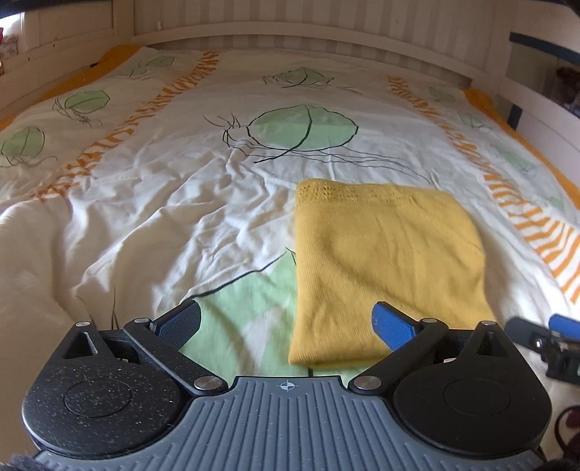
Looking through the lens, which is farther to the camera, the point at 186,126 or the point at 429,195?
the point at 186,126

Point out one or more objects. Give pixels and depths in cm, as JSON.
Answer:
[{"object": "white duvet", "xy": [163, 203], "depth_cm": 30.4}, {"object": "yellow knitted garment", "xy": [388, 261], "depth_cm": 23.1}]

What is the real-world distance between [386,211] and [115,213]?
0.316 m

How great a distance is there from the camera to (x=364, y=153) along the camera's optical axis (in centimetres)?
44.8

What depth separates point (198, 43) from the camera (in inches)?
37.62

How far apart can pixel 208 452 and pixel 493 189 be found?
0.553 metres

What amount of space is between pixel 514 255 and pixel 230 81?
2.943 feet

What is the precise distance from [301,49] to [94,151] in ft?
3.296

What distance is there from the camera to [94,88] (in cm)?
52.9

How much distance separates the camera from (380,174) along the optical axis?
15.89 inches

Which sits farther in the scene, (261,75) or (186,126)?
(261,75)

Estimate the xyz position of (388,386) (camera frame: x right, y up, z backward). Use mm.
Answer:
(27, -38, -60)

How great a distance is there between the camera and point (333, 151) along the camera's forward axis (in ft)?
1.457

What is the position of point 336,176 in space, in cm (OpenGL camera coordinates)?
(7.4, 9.9, -38.8)

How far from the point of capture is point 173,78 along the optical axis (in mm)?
754

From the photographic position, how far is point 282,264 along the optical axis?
0.841 ft

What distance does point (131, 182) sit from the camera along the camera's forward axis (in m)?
0.330

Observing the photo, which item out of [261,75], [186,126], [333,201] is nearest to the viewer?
[333,201]
